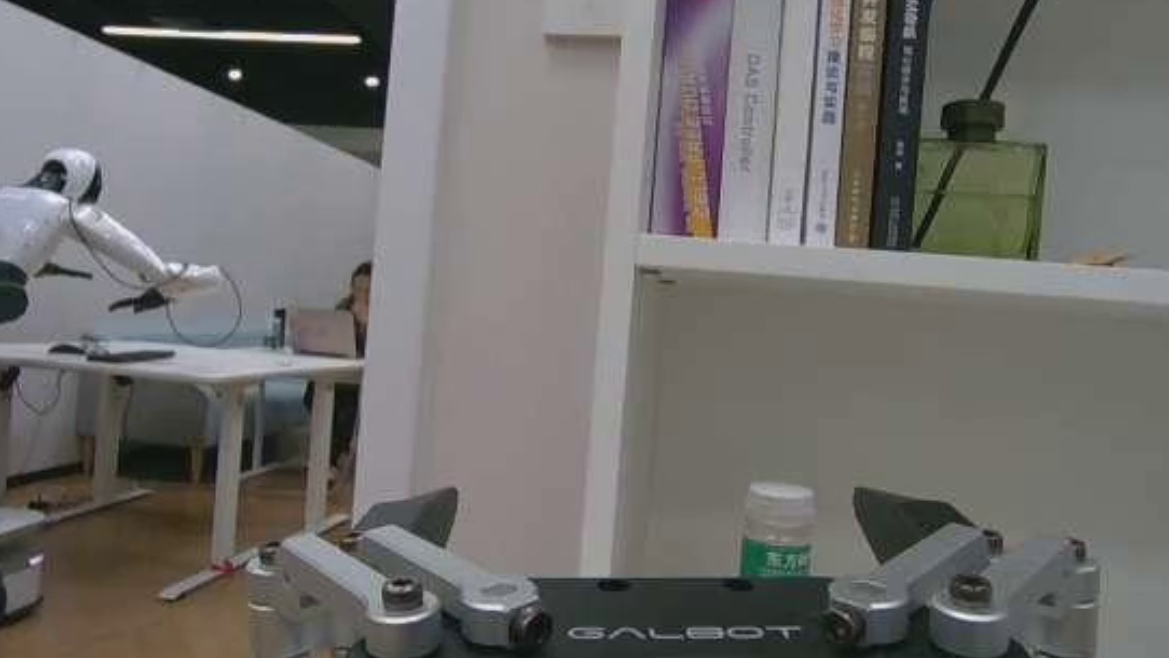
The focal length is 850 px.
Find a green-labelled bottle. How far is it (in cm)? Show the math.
Location: (777, 531)
Edge pixels: (745, 528), (812, 531)
Size in the image = sqrt((812 - 745)**2 + (531 - 528)**2) = 67 px
Actual size ~ 3.9 cm
Depth = focal length * actual size / size in the image = 850 * 3.9 / 67 = 49.5 cm
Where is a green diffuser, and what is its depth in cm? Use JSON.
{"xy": [978, 177], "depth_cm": 56.6}
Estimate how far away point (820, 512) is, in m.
0.699
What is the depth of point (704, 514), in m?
0.712
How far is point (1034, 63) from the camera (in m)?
0.681
